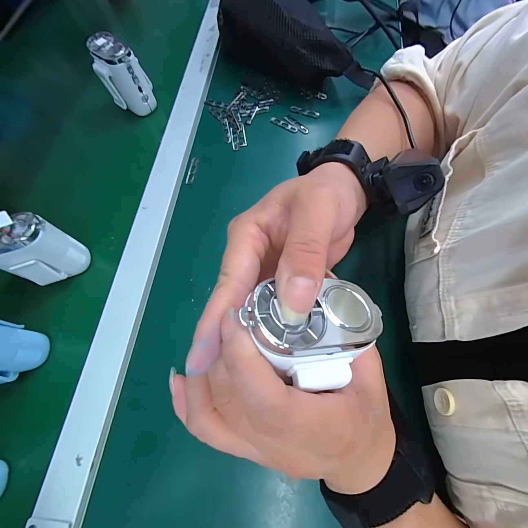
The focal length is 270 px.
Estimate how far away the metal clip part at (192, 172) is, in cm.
36.9
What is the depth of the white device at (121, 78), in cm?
38.9
